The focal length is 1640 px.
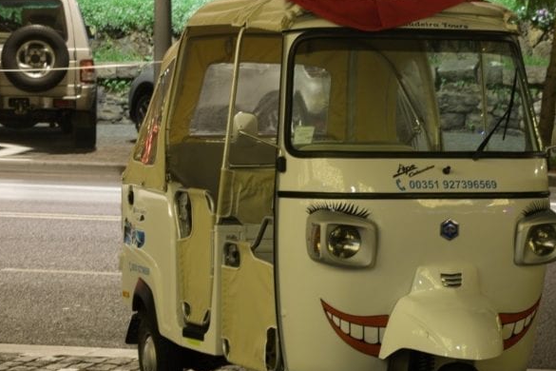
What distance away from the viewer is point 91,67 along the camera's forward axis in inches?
825

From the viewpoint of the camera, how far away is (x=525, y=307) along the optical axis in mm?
7052

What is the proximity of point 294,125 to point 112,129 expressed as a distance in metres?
18.5

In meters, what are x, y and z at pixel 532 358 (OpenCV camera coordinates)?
(1.43, 0.97, 9.16)

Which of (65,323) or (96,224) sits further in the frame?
(96,224)

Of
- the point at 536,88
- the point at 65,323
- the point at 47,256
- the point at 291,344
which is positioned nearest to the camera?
the point at 291,344

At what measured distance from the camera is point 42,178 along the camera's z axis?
19.2m

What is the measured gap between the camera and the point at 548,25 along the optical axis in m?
25.9

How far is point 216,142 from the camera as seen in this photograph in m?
8.42

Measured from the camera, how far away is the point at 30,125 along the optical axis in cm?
2174

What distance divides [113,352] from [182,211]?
1.70 meters

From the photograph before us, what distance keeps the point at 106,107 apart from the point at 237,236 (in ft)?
64.0

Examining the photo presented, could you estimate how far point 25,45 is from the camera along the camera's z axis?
20.4 metres

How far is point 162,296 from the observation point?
790cm

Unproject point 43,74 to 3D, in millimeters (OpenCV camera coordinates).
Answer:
(-2904, -1372, 20431)

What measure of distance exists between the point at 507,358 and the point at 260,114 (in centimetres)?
183

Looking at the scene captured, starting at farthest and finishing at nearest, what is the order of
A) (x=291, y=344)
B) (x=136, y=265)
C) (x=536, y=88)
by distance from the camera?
1. (x=536, y=88)
2. (x=136, y=265)
3. (x=291, y=344)

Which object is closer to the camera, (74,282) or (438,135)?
(438,135)

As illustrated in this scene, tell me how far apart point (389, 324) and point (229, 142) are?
1.24m

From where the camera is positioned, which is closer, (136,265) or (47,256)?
(136,265)

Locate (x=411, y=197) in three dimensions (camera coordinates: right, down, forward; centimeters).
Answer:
(55, 5, 682)

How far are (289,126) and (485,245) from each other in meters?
0.97

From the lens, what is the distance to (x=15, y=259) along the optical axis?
1277 cm
